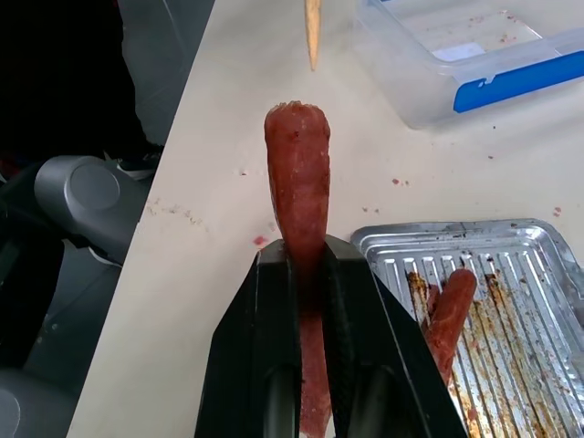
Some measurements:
Comparing the sausage seen at x=297, y=173 with the spot at pixel x=475, y=332, the nearer to the camera is the sausage seen at x=297, y=173.
Of the spot at pixel x=336, y=82 and the spot at pixel x=464, y=198, the one nearer the lens is the spot at pixel x=464, y=198.
Between the spot at pixel x=580, y=273 and the spot at pixel x=225, y=143, the lens is nearest to the spot at pixel x=580, y=273.
A straight line from the spot at pixel x=336, y=82 to the sausage seen at x=297, y=173 would be 28.1 cm long.
A string stretched from the spot at pixel x=225, y=143 to the spot at pixel x=469, y=179 would measure 19.1 cm.
The z-distance from the camera to the spot at pixel x=410, y=253 is 23.1 cm.
